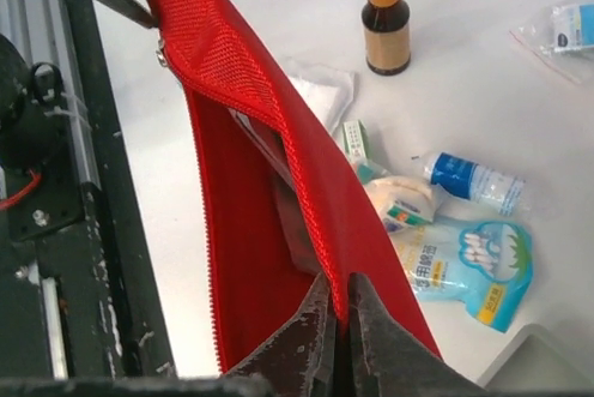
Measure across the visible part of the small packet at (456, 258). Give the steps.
Actual span ~ 11.2 cm
Opposite edges: (395, 234), (528, 286)
Apparent span = sqrt((528 - 395)**2 + (286 - 234)**2) = 143 px
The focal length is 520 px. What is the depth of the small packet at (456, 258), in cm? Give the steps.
Depth = focal length * actual span / apparent span = 520 * 11.2 / 143 = 40.7 cm
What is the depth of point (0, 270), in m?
0.470
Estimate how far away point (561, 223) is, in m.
0.434
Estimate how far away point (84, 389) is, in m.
0.035
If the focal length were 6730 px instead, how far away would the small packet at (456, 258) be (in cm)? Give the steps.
Depth = focal length * actual span / apparent span = 6730 * 11.2 / 143 = 527.1 cm
